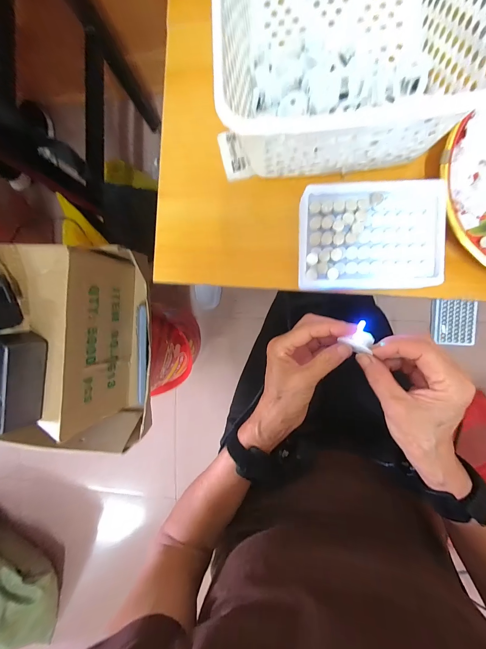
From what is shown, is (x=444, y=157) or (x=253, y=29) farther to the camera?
(x=253, y=29)

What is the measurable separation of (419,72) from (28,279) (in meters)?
0.512

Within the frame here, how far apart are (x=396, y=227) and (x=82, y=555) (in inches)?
57.40

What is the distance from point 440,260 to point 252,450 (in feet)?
0.855

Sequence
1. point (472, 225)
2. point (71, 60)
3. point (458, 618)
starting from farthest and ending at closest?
point (71, 60) > point (472, 225) > point (458, 618)

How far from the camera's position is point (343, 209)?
0.862 feet

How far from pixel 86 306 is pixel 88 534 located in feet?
3.795

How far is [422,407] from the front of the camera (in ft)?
0.733

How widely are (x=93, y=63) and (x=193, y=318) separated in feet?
1.978

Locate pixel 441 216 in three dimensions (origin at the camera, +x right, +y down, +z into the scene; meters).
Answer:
(0.188, -0.103, 0.257)

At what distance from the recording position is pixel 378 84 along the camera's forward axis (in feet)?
0.882

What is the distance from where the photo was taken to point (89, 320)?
0.393 metres

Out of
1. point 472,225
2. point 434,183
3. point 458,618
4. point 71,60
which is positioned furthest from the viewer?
point 71,60

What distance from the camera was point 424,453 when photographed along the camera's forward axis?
0.752 ft

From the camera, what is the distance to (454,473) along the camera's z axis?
0.763 ft

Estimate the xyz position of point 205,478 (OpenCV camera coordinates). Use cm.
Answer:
(-4.1, 16.9, 29.9)

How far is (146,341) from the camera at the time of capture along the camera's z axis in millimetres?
433

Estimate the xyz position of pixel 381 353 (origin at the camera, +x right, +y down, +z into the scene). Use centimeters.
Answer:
(12.3, 2.6, 24.1)

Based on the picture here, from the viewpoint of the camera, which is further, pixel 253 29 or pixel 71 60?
pixel 71 60

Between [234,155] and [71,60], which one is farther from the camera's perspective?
[71,60]

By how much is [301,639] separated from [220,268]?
33.2 centimetres

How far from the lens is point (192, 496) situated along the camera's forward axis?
0.303 m

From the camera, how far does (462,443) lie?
2.364 feet
